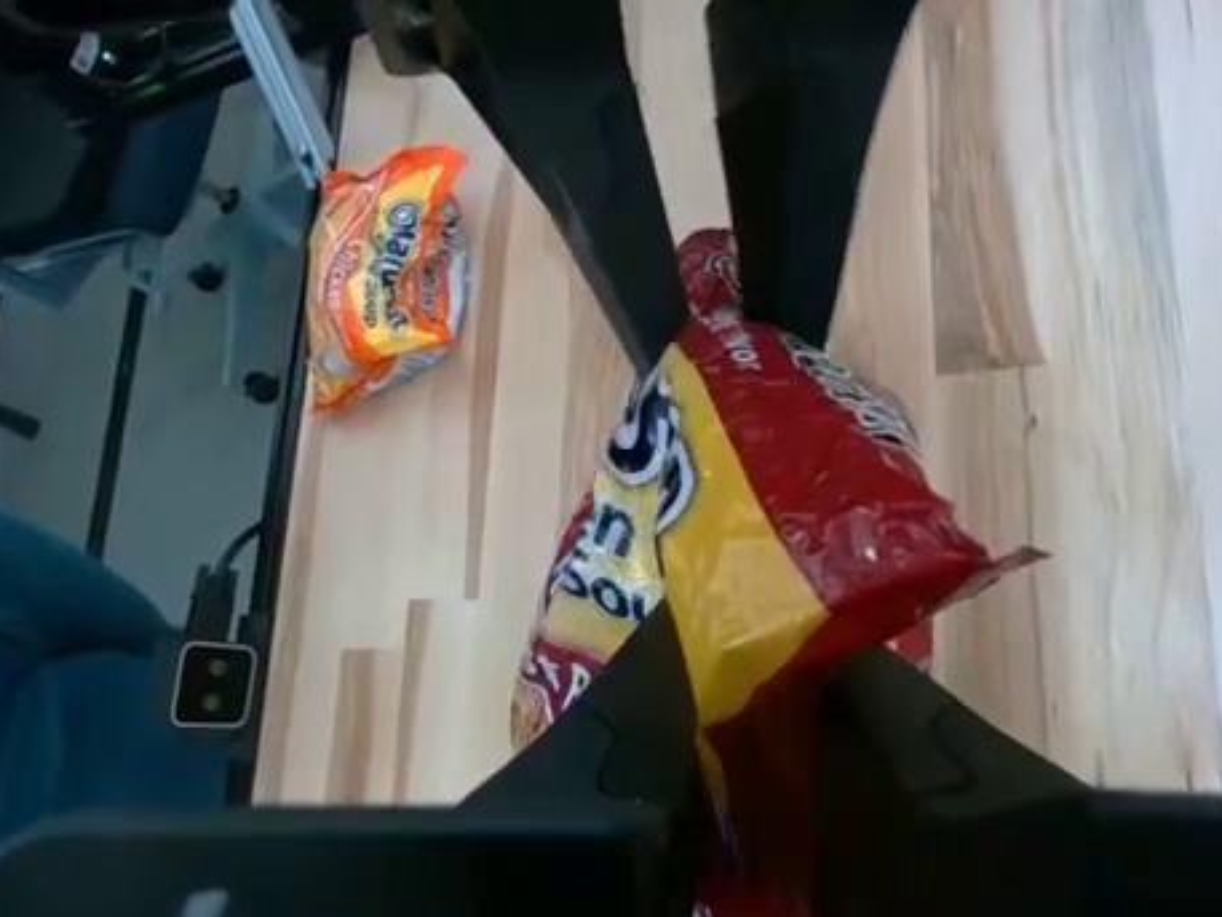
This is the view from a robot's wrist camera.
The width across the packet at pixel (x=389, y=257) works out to 3.3 inches.
